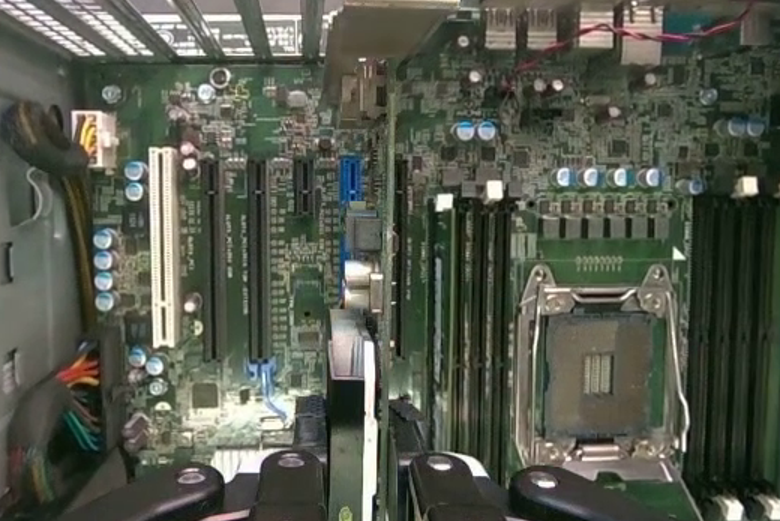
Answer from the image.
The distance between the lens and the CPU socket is 27.4 centimeters.
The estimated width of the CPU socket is 7.9 centimeters.
